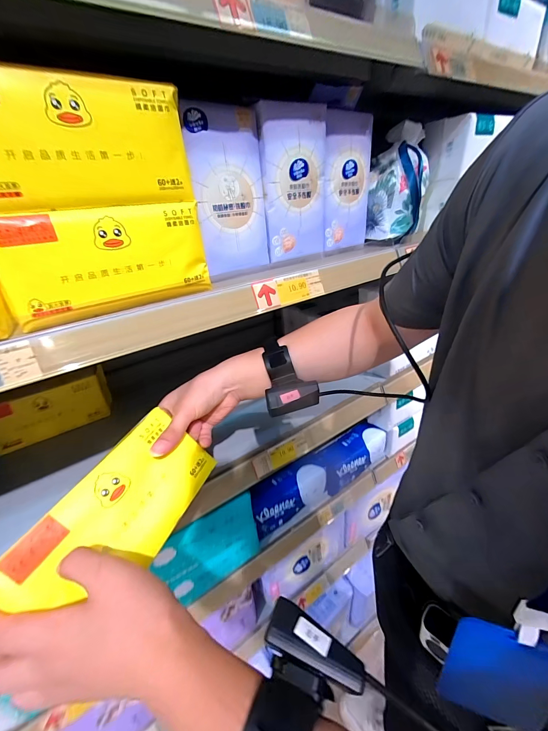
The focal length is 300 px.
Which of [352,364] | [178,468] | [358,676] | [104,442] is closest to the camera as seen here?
[358,676]

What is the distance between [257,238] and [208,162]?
0.109 metres

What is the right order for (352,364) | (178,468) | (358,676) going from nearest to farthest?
(358,676)
(178,468)
(352,364)

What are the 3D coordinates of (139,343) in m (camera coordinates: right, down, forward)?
(-0.149, -0.026, 0.334)

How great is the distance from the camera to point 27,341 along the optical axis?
11.33 inches

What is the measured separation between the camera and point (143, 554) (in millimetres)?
296

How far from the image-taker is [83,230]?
0.943ft

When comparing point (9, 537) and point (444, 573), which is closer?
point (444, 573)

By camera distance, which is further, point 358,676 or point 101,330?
point 101,330

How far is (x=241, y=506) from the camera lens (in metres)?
0.540

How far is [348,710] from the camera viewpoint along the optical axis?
2.951 ft

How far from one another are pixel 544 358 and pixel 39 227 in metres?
0.405

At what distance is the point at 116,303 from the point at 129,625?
27.7 centimetres

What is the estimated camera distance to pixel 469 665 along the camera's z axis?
8.90 inches

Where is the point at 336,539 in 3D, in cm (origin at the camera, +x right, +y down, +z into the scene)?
(17.8, 49.1, 86.5)

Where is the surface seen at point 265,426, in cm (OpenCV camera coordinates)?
(-1.7, 11.8, 59.9)

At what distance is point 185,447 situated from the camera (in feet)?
1.236

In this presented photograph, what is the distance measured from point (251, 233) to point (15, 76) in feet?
0.839

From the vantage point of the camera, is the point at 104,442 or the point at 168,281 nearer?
the point at 168,281

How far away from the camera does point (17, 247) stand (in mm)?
264

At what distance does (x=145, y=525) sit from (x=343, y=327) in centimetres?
32.2

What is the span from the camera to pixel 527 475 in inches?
7.95

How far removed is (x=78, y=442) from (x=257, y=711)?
0.681m
